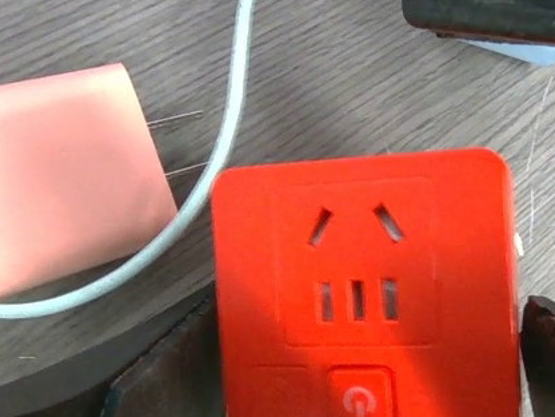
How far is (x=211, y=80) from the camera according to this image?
0.552ft

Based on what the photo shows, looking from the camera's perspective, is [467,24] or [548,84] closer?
[467,24]

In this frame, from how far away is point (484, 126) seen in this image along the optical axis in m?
0.195

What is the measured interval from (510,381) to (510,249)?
0.081 feet

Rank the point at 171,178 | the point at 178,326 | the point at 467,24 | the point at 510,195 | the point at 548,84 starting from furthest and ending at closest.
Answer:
1. the point at 548,84
2. the point at 171,178
3. the point at 178,326
4. the point at 510,195
5. the point at 467,24

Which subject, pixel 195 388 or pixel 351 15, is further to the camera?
pixel 351 15

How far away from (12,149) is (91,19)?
0.049 metres

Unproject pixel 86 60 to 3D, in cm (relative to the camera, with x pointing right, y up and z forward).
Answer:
(-4.7, 3.7, 16.0)

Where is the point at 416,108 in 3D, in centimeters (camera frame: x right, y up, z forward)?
(4.6, 3.3, 18.7)

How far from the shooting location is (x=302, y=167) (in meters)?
0.111

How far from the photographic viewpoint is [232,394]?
0.117m

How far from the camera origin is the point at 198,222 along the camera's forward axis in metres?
0.164

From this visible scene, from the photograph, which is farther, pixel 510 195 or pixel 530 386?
pixel 530 386

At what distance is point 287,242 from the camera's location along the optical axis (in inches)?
4.37

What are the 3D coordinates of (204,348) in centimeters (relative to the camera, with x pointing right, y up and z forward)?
(-1.5, -2.9, 12.5)

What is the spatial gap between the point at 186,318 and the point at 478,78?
0.132 m

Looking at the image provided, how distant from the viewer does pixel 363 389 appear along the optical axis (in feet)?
0.345

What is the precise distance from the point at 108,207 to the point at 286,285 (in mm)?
45

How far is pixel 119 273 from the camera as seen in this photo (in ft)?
0.417

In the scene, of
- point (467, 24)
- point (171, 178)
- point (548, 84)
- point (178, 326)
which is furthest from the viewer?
point (548, 84)

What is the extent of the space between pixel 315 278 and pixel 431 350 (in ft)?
0.083

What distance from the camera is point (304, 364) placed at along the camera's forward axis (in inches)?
4.31

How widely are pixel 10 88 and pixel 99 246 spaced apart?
36mm
